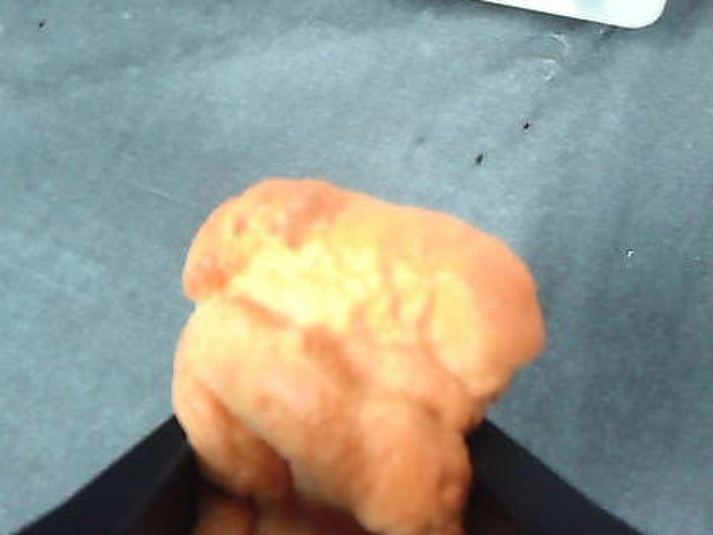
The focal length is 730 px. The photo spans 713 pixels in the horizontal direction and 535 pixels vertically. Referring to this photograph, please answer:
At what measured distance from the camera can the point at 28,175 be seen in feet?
1.01

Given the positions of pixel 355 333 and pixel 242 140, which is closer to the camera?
pixel 355 333

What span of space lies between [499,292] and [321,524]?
3.6cm

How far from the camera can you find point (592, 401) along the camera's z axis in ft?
0.81

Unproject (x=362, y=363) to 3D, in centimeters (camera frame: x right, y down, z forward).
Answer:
(0.1, 1.2, 8.9)

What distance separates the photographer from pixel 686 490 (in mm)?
235

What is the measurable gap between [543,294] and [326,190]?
0.561ft

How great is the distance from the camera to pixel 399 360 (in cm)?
9.0

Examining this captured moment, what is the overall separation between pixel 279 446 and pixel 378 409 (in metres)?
0.01

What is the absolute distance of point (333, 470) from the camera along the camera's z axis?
0.08 m

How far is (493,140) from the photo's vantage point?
282mm

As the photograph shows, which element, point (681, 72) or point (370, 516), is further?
point (681, 72)

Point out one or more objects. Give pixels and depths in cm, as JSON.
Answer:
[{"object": "bread", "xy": [350, 323], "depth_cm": 9.1}]

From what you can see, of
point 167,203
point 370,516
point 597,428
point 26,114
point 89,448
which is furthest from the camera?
point 26,114

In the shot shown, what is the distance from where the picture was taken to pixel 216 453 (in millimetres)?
93

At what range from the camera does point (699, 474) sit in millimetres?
236

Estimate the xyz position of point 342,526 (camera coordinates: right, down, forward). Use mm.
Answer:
(-2, 30, 86)
